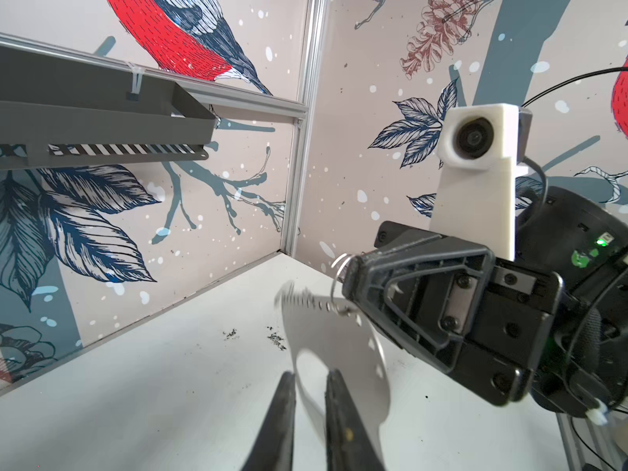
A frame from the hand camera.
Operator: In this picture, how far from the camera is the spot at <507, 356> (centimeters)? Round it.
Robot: Approx. 13cm
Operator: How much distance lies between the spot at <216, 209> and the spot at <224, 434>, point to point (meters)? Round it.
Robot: Approx. 0.43m
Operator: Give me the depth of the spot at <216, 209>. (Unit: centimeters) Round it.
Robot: Approx. 64cm
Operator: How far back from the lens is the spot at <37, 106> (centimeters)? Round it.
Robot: Approx. 22cm
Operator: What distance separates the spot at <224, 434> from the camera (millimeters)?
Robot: Approx. 374mm
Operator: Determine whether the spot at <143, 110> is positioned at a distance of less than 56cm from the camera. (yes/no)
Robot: Yes
